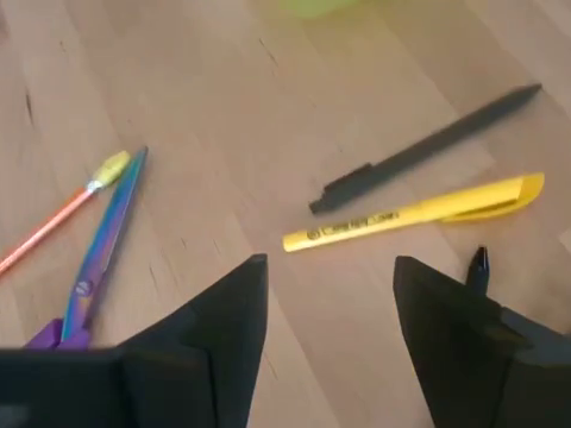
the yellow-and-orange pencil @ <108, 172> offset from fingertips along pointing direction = 136 mm
